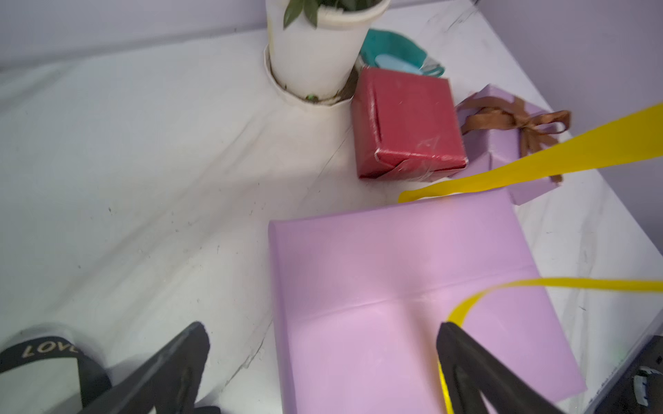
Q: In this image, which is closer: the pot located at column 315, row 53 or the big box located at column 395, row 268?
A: the big box
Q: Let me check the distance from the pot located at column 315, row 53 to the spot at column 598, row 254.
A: approximately 573 mm
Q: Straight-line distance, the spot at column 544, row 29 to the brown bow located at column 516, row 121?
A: approximately 388 mm
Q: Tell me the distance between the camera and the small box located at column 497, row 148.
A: approximately 324 mm
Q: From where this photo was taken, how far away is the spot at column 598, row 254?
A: approximately 410 mm
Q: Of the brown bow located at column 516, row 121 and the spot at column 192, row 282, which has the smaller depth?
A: the spot at column 192, row 282
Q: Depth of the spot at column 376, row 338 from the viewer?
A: approximately 166 mm
